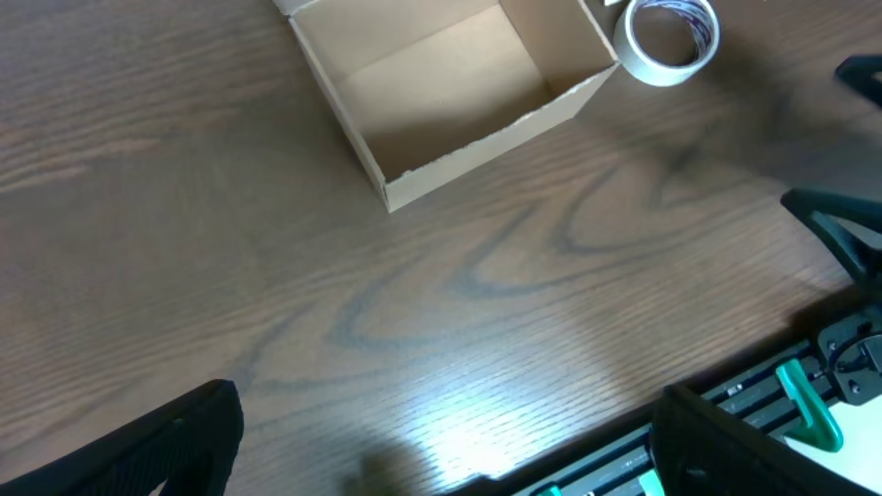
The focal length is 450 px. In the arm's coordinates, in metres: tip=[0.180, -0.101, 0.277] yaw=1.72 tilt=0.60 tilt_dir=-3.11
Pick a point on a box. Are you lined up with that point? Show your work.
Box: pixel (451, 76)
Going straight down, the gripper lands at: (413, 335)
Offset right in the picture ≈ 0.029 m
Offset up in the picture ≈ 0.233 m
Picture right, in the arm's axes = (cos(yaw), sin(yaw)) = (cos(1.72), sin(1.72)) = (-0.149, 0.989)
Picture up, in the arm's axes = (-sin(yaw), cos(yaw)) = (-0.989, -0.149)
Move = offset right × picture right + offset up × picture up = 0.029 × (-0.149, 0.989) + 0.233 × (-0.989, -0.149) = (-0.235, -0.006) m
Target = tip + move = (0.180, -0.101) + (-0.235, -0.006) = (-0.055, -0.107) m
Distance to move = √((-0.235)² + (-0.006)²) = 0.235 m
Lined up (within 0.02 m)? 0.235 ≥ 0.02, so no
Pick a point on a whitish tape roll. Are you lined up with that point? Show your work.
Whitish tape roll: pixel (659, 75)
Going straight down, the gripper lands at: (413, 335)
Offset right in the picture ≈ 0.218 m
Offset up in the picture ≈ 0.236 m
Picture right, in the arm's axes = (cos(yaw), sin(yaw)) = (cos(1.72), sin(1.72)) = (-0.149, 0.989)
Picture up, in the arm's axes = (-sin(yaw), cos(yaw)) = (-0.989, -0.149)
Move = offset right × picture right + offset up × picture up = 0.218 × (-0.149, 0.989) + 0.236 × (-0.989, -0.149) = (-0.266, 0.180) m
Target = tip + move = (0.180, -0.101) + (-0.266, 0.180) = (-0.086, 0.079) m
Distance to move = √((-0.266)² + 0.180²) = 0.321 m
Lined up (within 0.02 m)? 0.321 ≥ 0.02, so no
